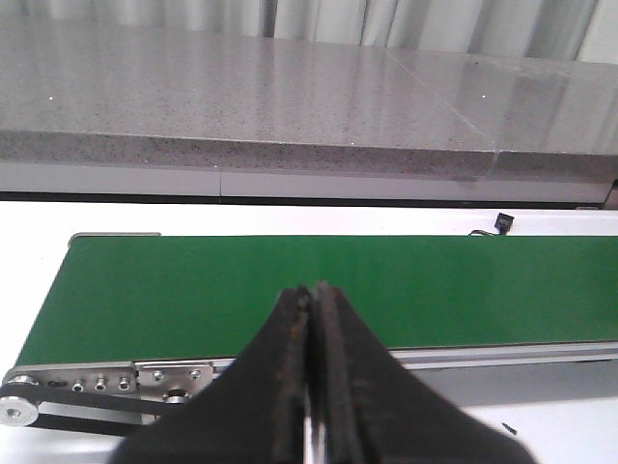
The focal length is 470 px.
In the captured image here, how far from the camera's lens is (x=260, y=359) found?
82 mm

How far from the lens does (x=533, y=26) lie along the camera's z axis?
4.240ft

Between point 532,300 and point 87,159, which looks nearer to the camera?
point 532,300

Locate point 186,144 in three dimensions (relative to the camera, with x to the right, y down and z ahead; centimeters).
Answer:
(-15.2, -8.2, 58.7)

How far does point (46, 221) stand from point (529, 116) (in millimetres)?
751

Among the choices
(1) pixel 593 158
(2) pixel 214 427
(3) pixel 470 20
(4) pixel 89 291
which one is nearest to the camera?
(2) pixel 214 427

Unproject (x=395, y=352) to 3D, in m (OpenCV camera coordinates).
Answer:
(0.064, 0.106, 0.357)

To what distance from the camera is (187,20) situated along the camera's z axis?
112.2cm

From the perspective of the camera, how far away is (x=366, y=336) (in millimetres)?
92

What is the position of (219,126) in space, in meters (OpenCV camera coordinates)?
(-0.120, -0.112, 0.630)

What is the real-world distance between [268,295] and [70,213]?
1.088ft

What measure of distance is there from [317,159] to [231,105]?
17.3 cm

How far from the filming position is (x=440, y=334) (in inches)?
14.69

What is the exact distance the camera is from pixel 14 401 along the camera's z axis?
28.8 cm

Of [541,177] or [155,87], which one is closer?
[541,177]

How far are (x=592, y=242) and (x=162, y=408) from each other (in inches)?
18.13

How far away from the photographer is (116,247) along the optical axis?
427mm

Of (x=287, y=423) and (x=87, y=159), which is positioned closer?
(x=287, y=423)

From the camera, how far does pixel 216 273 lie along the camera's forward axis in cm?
41.2

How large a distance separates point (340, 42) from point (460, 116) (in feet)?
1.767

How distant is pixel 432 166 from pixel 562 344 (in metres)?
0.318

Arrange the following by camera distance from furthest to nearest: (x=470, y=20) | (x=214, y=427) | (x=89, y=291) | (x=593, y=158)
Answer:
(x=470, y=20) > (x=593, y=158) > (x=89, y=291) > (x=214, y=427)

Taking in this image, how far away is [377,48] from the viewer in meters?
1.196
